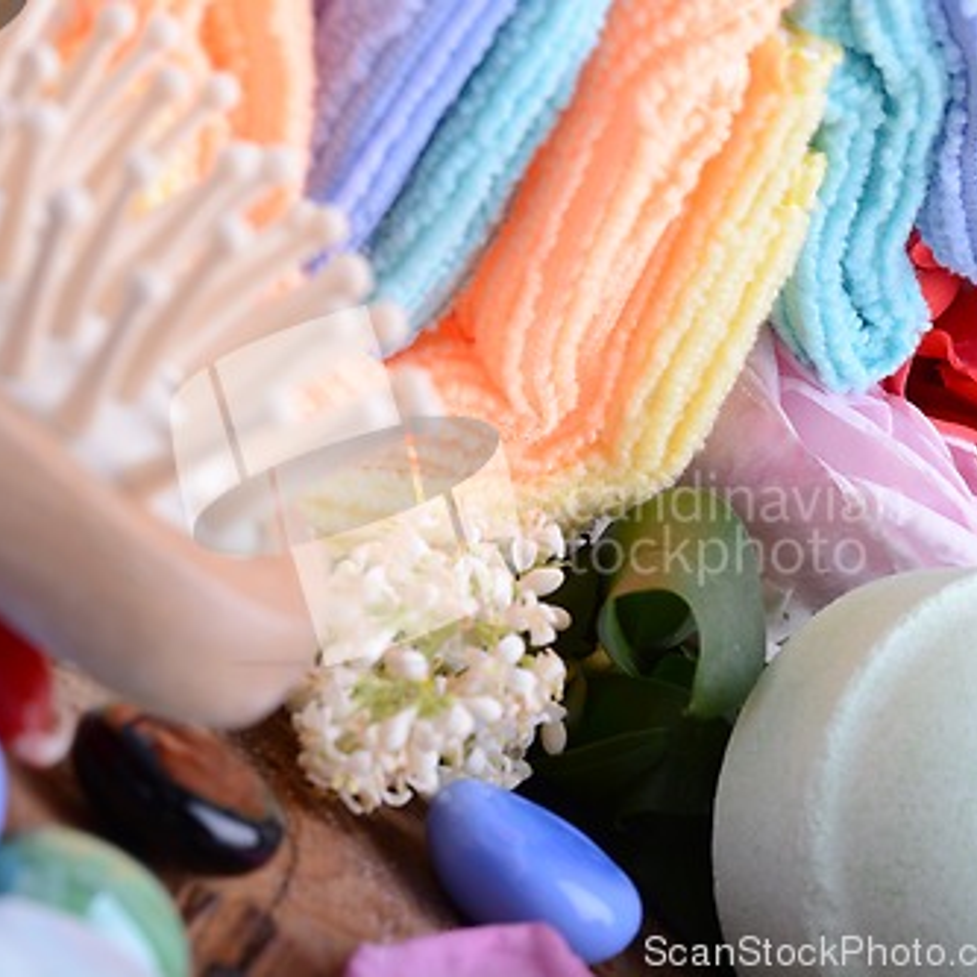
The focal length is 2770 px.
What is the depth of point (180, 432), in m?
0.230
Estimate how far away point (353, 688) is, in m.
0.289
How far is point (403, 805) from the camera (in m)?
0.303
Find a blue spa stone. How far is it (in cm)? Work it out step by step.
Position in the image: (529, 869)
Edge pixels: (429, 811), (638, 931)
Span in pixels = sqrt((638 - 429)**2 + (931 - 811)**2) = 241 px
Real span ~ 2.5 cm
Depth = focal length * real span / span in pixels = 2770 * 2.5 / 241 = 28.7 cm
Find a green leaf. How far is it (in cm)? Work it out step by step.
Position in the image: (688, 597)
Edge pixels: (658, 497), (726, 717)
Span in pixels = sqrt((726 - 658)**2 + (717 - 497)**2) = 230 px
Real span ~ 2.7 cm
Depth = focal length * real span / span in pixels = 2770 * 2.7 / 230 = 32.5 cm
